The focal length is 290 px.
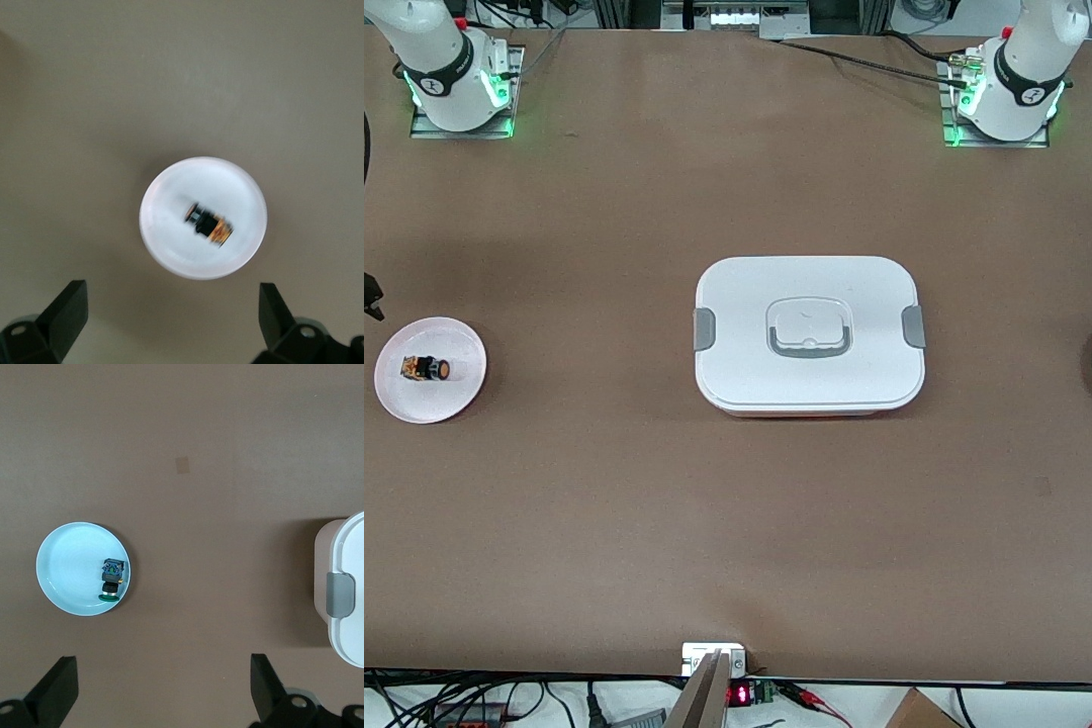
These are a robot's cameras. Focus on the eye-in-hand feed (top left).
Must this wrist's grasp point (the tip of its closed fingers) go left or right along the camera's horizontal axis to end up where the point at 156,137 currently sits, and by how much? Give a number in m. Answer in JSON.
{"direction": "left", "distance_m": 0.034}

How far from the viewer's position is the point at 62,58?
429mm

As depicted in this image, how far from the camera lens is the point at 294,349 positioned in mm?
94

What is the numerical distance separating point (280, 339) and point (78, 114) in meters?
0.414

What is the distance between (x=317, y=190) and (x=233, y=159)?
13.4 cm

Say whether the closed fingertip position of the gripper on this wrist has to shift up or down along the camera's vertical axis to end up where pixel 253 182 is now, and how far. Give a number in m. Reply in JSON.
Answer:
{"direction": "up", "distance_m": 0.060}

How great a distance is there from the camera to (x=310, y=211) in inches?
17.04

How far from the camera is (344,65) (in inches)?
15.55

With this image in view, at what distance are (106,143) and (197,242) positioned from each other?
0.668 ft

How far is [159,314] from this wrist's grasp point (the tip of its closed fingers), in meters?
0.355

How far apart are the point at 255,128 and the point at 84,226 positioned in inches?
11.89

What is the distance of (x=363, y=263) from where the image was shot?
0.438m

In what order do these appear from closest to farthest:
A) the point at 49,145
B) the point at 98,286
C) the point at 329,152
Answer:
the point at 329,152 → the point at 49,145 → the point at 98,286

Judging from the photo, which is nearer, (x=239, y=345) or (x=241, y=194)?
(x=241, y=194)

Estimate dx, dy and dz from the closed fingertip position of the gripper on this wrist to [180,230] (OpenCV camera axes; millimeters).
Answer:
(1, 13, 283)

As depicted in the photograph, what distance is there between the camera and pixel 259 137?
42.2 centimetres

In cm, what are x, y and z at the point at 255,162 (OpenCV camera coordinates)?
(10.8, -2.9, 42.8)

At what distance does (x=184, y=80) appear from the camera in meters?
0.419

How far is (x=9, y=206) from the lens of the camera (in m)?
0.473

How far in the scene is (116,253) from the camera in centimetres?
47.1

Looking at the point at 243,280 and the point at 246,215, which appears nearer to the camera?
the point at 246,215

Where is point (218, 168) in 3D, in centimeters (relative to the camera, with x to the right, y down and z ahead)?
(5.2, -1.9, 42.3)

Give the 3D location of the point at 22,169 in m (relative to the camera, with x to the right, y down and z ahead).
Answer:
(-0.246, -0.018, 0.462)

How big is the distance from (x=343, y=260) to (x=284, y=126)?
22.7cm

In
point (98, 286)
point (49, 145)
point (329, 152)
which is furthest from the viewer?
point (98, 286)

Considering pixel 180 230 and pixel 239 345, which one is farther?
pixel 239 345

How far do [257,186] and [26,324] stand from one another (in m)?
0.367
